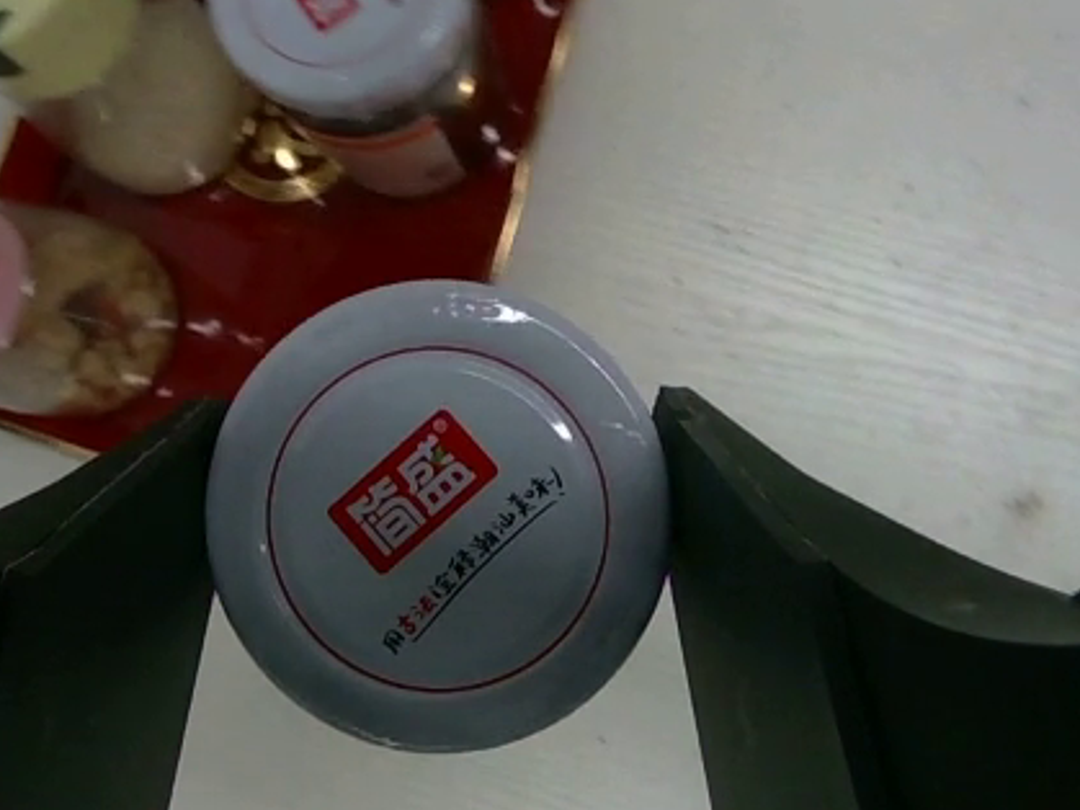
[request] What is the maximum extent of the red logo located at (x=434, y=470)?
A. 0.005 metres B. 0.020 metres C. 0.002 metres D. 0.010 metres
[reply] B
[request] how wide would u say the red logo located at (x=434, y=470) is
Answer in metres.
[reply] 0.011 metres.
[request] Is it the red logo located at (x=434, y=470) or the tray located at (x=261, y=248) that's farther from the camera?
A. the red logo B. the tray
[reply] B
